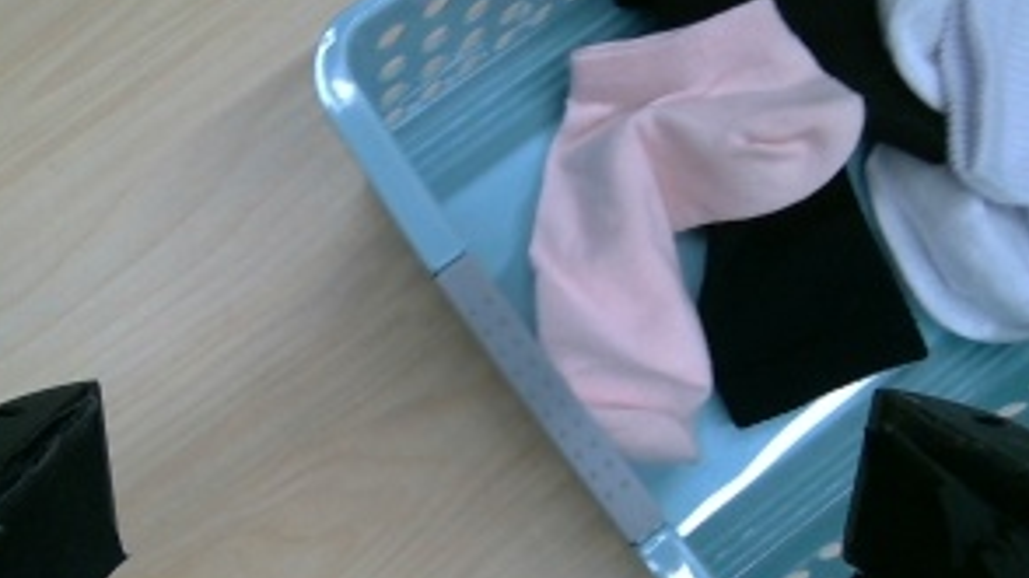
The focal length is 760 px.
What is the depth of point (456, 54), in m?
0.235
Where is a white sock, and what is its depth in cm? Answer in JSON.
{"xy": [957, 239], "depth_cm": 24.8}
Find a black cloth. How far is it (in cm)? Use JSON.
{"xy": [803, 310], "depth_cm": 25.7}
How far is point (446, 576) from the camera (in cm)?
25.8
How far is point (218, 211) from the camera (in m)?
0.265
